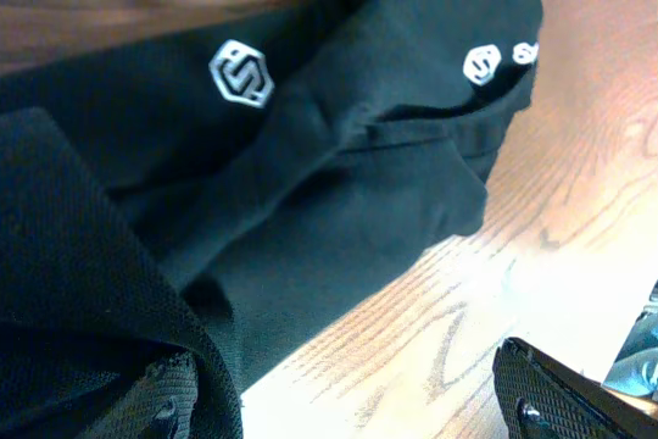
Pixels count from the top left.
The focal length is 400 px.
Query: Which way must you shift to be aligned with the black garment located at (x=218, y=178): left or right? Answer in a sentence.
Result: Horizontally, the black garment located at (x=218, y=178) is offset from the gripper to the left.
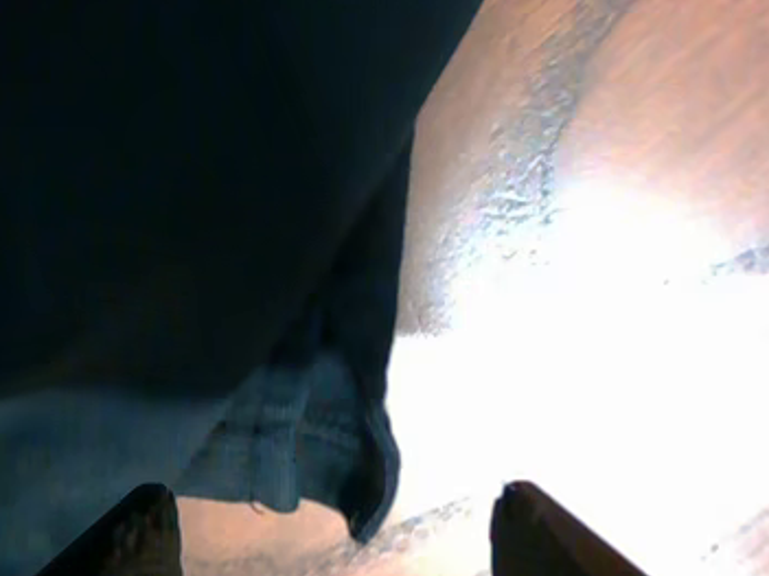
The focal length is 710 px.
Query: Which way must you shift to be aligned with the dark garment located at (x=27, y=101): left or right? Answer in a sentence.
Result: Horizontally, the dark garment located at (x=27, y=101) is offset from the gripper to the left.
